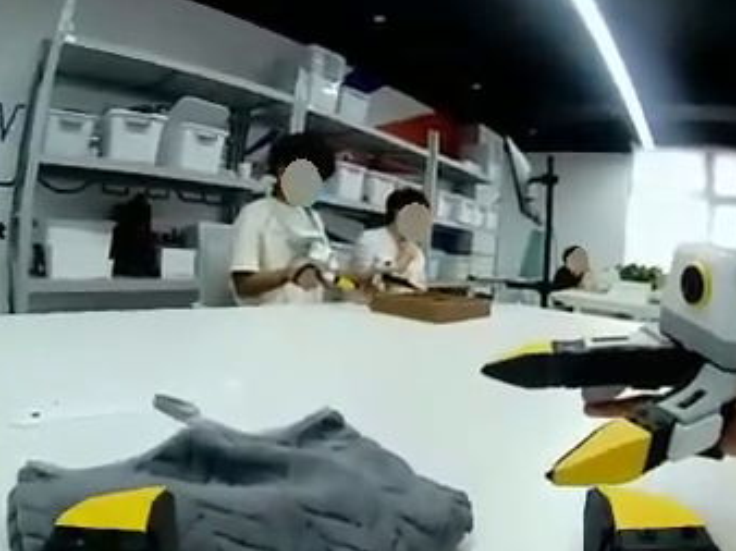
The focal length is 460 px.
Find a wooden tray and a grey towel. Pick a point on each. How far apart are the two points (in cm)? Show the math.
Wooden tray: at (438, 308), depth: about 128.2 cm
Grey towel: at (303, 515), depth: about 20.7 cm
Difference in the image plane: about 23.1 cm
Depth difference = 128.2 - 20.7 = 107.5 cm
Total distance = sqrt(difference in the image plane^2 + depth difference^2) = sqrt(23.1^2 + 107.5^2) = 110.0 cm
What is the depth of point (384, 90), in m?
4.207
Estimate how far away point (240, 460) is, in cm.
26.0
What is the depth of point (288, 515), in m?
0.204
